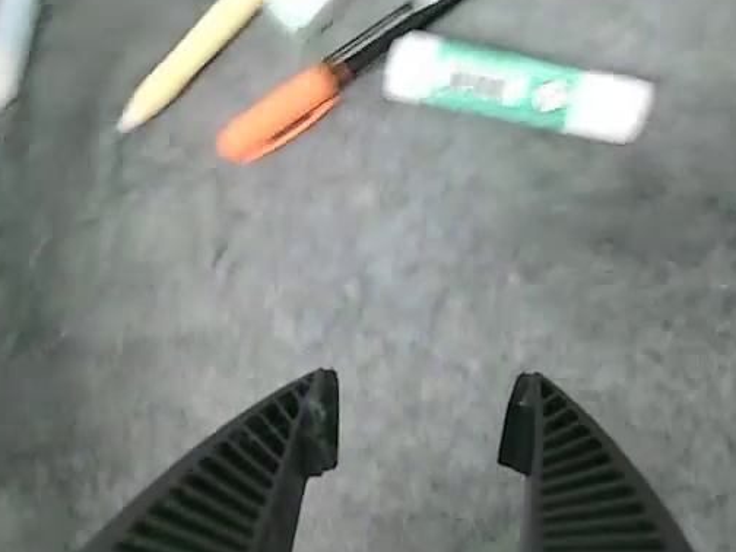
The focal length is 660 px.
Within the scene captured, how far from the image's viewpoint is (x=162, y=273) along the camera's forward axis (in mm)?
243

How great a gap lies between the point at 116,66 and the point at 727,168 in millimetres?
217

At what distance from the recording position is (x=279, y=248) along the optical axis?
0.237 m

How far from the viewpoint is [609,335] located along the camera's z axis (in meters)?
0.222

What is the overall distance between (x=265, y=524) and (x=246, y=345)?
0.154 metres

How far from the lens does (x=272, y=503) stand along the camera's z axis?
93 mm

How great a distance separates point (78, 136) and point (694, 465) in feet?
0.806

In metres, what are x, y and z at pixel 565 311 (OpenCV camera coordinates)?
(0.068, 0.012, 0.224)

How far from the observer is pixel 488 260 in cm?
22.7

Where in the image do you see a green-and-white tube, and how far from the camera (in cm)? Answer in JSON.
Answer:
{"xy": [519, 85], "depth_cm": 20.7}

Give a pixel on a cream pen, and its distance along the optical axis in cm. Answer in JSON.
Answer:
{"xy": [206, 35], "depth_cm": 23.2}

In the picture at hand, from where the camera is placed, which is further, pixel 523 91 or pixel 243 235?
pixel 243 235

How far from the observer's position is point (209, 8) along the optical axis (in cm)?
24.0

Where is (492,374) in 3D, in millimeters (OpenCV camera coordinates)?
(43, 34, 227)

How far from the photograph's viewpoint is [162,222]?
0.243m

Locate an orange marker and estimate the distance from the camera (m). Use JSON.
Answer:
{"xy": [352, 57], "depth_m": 0.226}

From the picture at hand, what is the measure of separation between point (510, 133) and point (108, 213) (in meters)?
0.147

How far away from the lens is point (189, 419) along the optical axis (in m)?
0.242

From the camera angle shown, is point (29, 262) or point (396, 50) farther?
point (29, 262)
